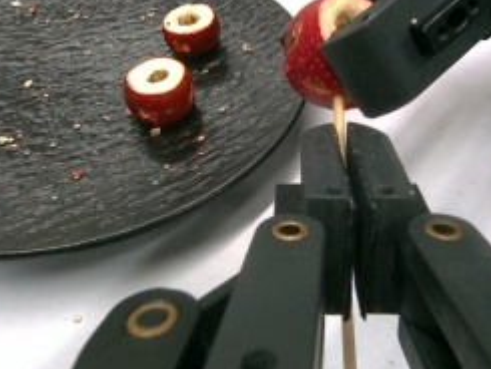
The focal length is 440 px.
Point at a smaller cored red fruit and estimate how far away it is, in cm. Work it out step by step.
Location: (159, 81)
Opposite edges: (125, 93), (193, 93)
Apparent size = 193 − 125 = 68 px
Actual size ≈ 2.8 cm
Distance = focal length × actual size / apparent size = 440 × 2.8 / 68 = 18.1 cm
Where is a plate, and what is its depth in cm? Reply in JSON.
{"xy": [21, 171], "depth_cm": 17.1}
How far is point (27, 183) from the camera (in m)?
0.17
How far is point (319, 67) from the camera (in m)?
0.10
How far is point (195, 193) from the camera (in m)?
0.16
